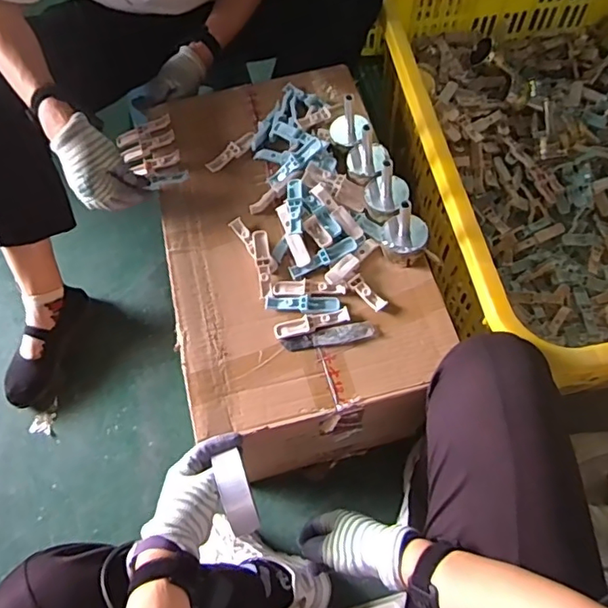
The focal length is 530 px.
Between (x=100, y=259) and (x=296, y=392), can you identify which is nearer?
(x=296, y=392)

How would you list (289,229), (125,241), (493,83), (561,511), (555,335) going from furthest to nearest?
(125,241), (493,83), (555,335), (289,229), (561,511)

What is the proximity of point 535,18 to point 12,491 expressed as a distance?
1.357 metres

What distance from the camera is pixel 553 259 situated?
3.190ft

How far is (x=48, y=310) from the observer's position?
959 millimetres

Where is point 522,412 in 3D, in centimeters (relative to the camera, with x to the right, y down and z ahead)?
(21.7, 10.7, 52.7)

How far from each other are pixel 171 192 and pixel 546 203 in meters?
0.680

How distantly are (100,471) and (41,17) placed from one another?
2.696 feet

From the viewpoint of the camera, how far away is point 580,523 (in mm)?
544

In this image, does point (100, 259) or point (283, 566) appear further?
point (100, 259)

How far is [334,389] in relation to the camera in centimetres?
66.5

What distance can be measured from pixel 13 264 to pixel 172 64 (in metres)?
0.435

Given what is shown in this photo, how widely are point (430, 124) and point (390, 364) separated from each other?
1.157 feet

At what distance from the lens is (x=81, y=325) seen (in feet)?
3.346

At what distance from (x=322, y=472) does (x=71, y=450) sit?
454 millimetres

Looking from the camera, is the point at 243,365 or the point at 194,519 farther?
the point at 243,365

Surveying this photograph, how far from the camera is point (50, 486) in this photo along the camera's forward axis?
0.929m

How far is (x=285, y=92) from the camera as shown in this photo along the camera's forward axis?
84.6 cm

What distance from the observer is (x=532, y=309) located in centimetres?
95.5

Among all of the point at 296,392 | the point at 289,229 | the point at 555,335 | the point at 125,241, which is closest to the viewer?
the point at 296,392

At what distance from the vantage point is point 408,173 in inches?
37.18

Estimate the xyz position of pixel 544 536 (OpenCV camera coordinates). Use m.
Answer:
(0.236, 0.229, 0.519)

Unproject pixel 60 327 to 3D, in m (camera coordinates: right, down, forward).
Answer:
(-0.463, 0.044, 1.004)
